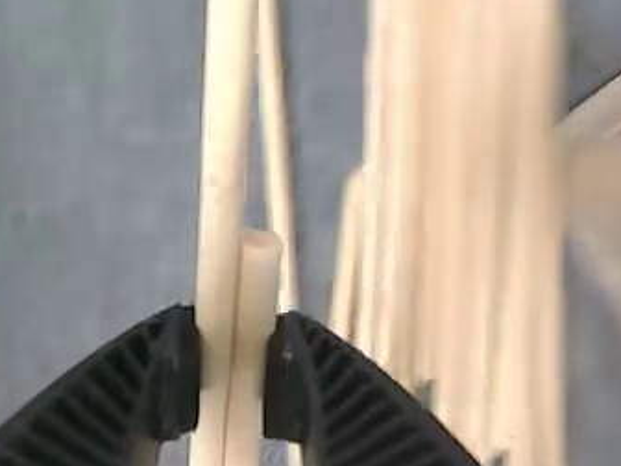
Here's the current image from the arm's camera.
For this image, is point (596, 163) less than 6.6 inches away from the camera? no
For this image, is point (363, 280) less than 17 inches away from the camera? yes
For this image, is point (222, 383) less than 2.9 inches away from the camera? no
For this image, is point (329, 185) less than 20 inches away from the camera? yes
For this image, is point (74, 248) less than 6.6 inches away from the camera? no
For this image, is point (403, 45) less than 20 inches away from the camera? yes
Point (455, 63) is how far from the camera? 9.0 inches
